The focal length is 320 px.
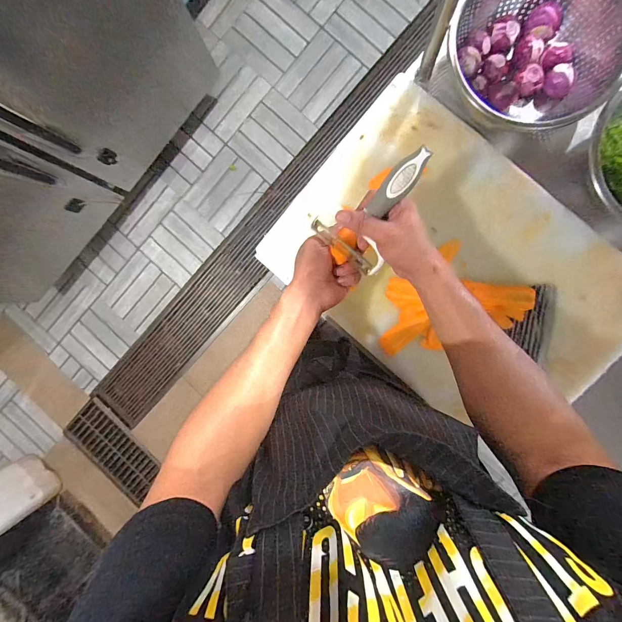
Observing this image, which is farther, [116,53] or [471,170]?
[116,53]

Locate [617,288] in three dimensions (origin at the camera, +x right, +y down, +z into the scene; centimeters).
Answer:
(51.0, -3.8, 53.1)

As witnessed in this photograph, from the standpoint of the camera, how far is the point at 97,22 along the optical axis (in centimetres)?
94.9

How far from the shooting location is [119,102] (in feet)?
3.62

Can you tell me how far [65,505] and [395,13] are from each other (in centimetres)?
261.0

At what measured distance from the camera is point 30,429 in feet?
5.12

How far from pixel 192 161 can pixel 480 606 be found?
1.61 m

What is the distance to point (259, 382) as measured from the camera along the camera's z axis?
37.0cm

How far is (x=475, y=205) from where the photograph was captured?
54.8 centimetres

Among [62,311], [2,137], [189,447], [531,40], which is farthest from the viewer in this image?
[62,311]

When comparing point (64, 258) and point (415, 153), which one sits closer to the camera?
point (415, 153)

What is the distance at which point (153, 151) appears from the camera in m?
1.32

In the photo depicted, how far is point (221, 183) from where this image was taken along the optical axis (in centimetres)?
143.9

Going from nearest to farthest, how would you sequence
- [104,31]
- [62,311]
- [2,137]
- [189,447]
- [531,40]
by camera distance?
[189,447] → [531,40] → [2,137] → [104,31] → [62,311]

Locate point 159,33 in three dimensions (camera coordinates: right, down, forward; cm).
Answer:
(-52.2, -95.7, 109.9)

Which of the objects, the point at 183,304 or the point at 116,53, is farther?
the point at 183,304

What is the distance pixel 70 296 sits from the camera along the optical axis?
1.54m

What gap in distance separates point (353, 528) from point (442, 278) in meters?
0.27

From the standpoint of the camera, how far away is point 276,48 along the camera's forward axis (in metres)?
1.38

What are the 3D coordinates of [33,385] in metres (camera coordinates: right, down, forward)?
(-1.343, 0.361, 1.544)

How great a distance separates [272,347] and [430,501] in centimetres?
22.5

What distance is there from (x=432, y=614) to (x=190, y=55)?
5.330 ft

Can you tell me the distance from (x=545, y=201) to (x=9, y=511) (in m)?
2.06
